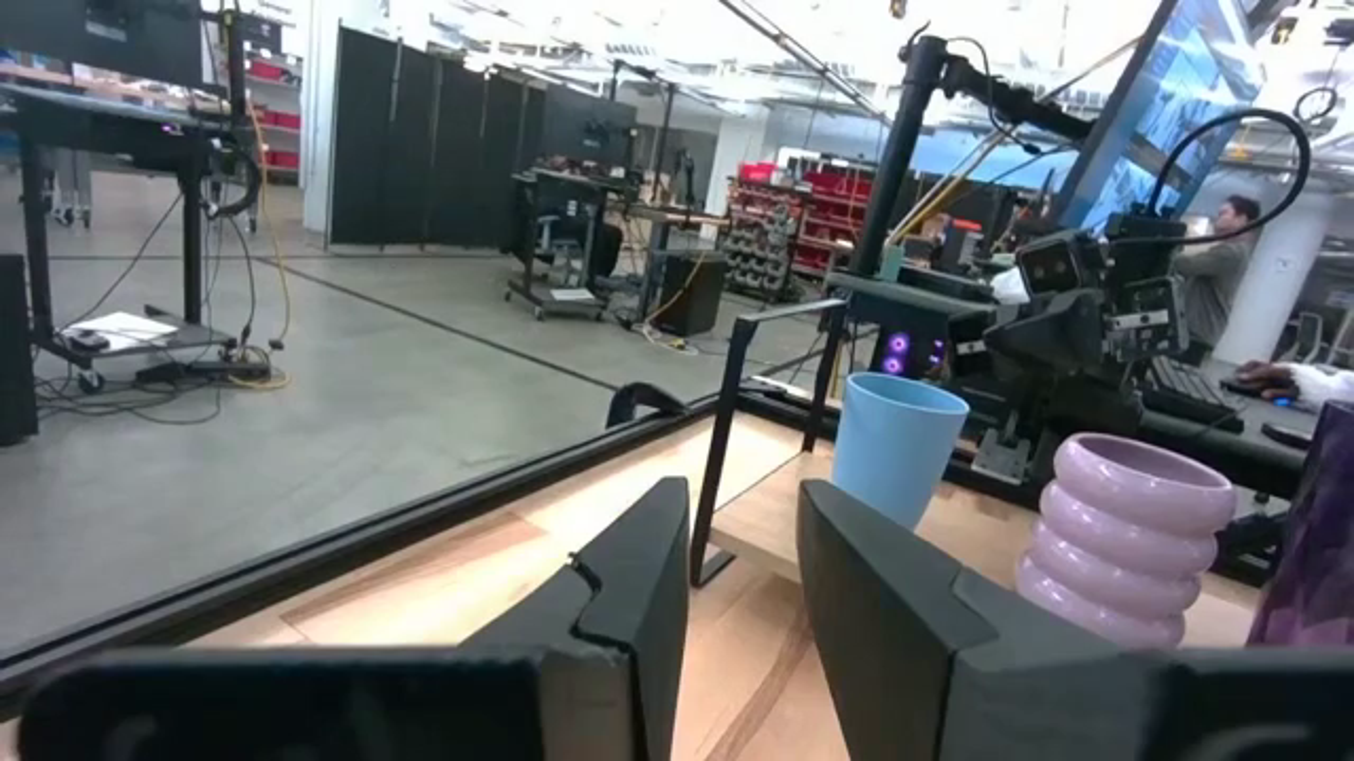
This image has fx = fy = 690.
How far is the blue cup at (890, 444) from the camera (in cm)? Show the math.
Physical size ~ 7.1 cm
Endpoints: (841, 425), (945, 467)
Apparent size = sqrt((945 - 841)**2 + (467 - 425)**2) = 112 px
Depth = focal length * physical size / apparent size = 690 * 7.1 / 112 = 43.7 cm
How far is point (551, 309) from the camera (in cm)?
400.6
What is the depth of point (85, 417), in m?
2.057
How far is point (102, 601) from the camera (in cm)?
141.3
